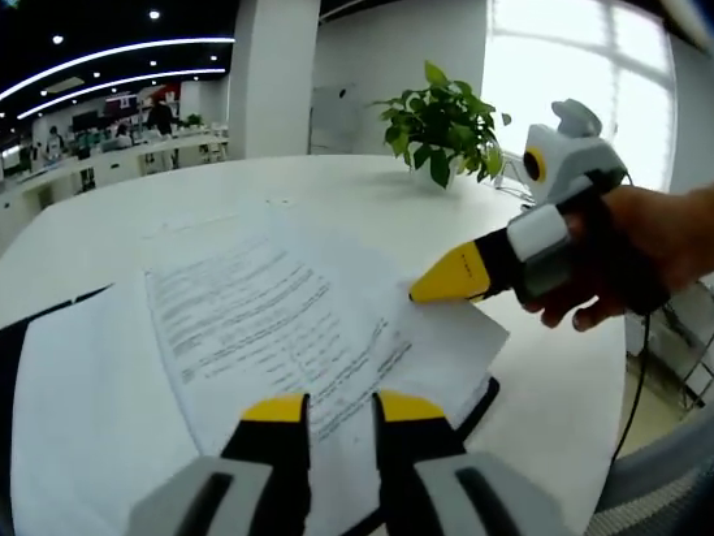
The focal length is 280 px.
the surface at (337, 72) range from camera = 2.936 metres
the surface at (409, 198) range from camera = 0.629 metres
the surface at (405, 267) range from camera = 0.332 metres
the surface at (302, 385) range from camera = 0.163 metres
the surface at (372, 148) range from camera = 2.895 metres
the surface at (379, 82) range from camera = 2.585 metres
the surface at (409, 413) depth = 0.089 metres
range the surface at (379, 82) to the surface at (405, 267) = 3.084 metres
